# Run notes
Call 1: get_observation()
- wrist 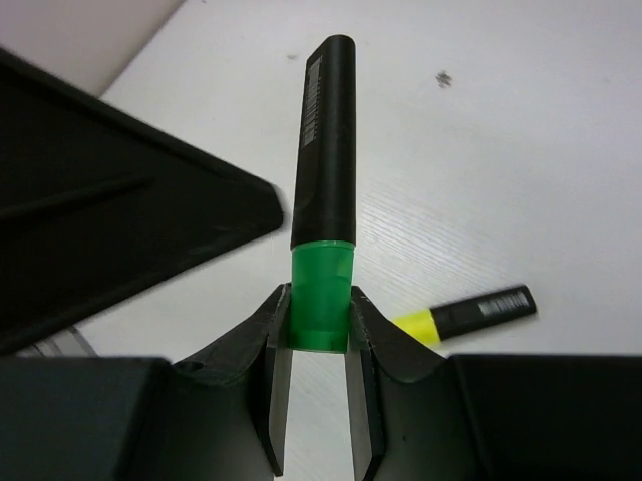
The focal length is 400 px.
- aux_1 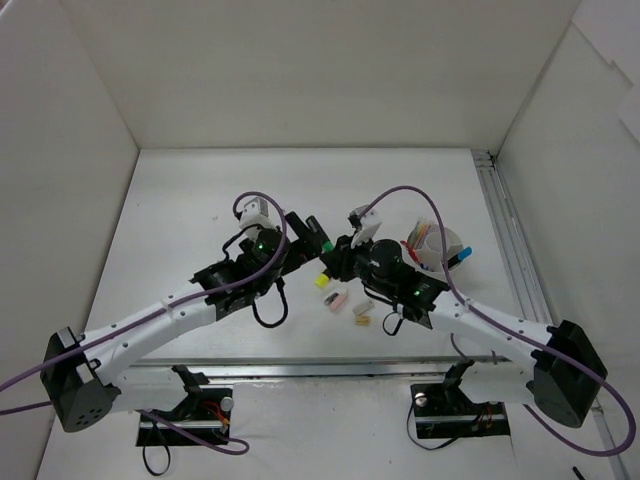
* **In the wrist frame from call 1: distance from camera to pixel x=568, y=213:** 30.8 cm
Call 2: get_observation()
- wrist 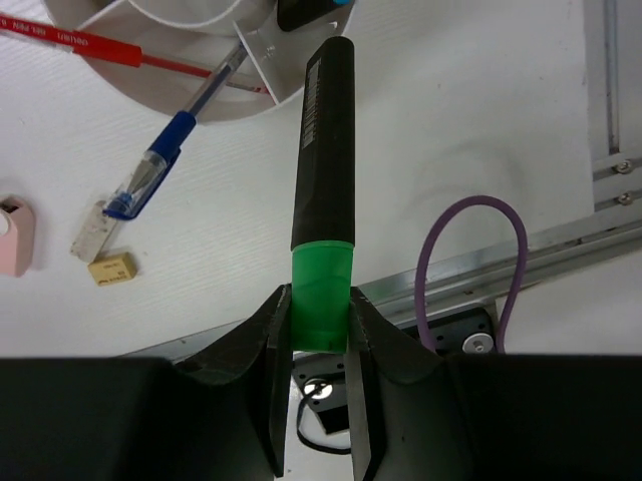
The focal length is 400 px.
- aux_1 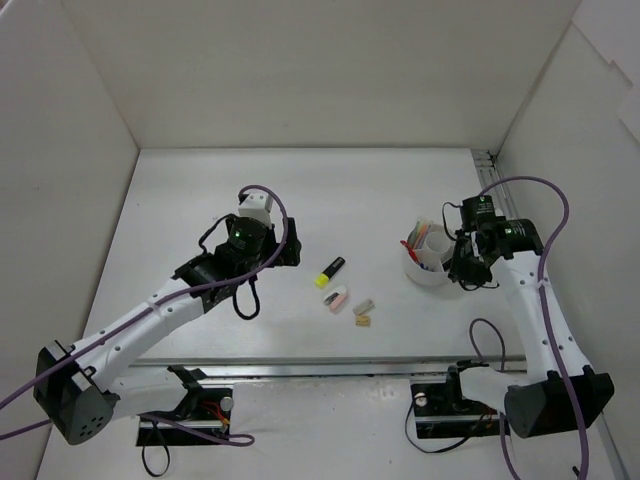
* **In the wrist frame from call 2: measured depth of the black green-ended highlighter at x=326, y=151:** 12.7 cm
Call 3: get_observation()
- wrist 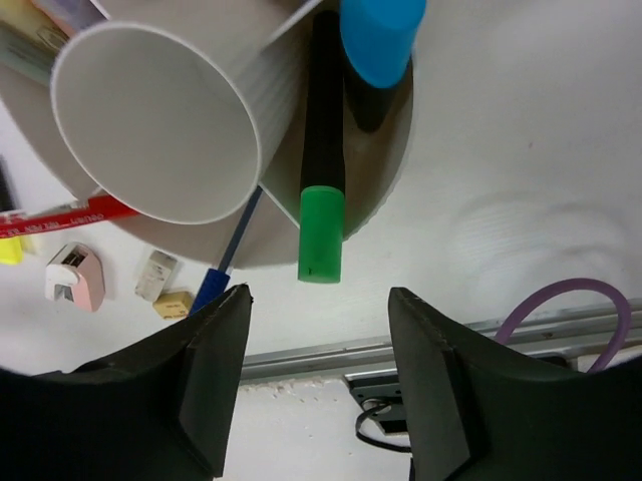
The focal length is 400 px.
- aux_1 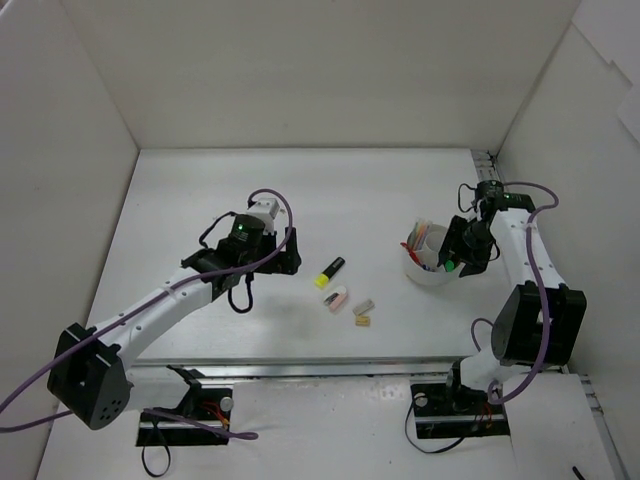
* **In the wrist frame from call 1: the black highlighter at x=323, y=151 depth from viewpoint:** 12.5 cm
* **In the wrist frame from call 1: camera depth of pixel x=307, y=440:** 30.6 cm
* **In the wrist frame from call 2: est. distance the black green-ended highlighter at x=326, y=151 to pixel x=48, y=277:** 33.3 cm
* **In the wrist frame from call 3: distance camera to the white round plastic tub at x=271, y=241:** 18.1 cm
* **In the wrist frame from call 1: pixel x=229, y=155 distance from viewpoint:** 46.4 cm
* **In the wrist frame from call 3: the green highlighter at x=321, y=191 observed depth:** 13.3 cm
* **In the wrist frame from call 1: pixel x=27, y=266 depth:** 7.8 cm
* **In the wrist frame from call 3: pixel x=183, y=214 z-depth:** 13.2 cm
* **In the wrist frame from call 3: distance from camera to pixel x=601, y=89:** 19.1 cm
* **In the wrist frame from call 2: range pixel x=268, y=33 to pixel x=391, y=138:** 11.4 cm
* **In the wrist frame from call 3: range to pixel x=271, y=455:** 55.4 cm
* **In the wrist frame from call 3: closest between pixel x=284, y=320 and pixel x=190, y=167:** Pixel x=190, y=167
